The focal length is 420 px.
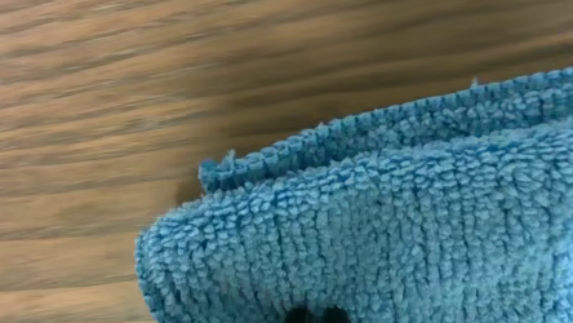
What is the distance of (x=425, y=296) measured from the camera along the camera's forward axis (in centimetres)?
8.3

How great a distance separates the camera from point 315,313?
8.8cm

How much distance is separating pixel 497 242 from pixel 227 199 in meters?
0.055

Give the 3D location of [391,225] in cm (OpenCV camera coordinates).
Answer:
(2.1, 1.3, 8.2)

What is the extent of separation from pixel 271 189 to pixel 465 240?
0.132ft

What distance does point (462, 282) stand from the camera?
82 mm

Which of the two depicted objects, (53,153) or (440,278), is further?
(53,153)

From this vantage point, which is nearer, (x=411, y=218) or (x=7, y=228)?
(x=411, y=218)

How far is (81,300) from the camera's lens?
0.105 m

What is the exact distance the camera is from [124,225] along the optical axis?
0.103 metres

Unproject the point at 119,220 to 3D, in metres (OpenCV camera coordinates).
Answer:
(-0.040, 0.014, 0.103)

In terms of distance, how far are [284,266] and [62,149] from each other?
0.062m

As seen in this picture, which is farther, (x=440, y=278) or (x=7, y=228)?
(x=7, y=228)

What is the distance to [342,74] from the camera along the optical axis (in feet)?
0.307

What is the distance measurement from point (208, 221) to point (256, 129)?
2.4cm

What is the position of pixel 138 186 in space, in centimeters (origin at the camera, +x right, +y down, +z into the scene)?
(-3.5, 0.6, 10.2)

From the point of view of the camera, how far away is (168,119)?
0.100 meters

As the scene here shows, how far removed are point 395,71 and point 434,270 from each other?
0.142 ft

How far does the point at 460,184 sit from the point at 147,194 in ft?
0.231

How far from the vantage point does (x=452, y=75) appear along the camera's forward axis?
90mm

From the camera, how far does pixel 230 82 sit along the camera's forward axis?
3.84 inches
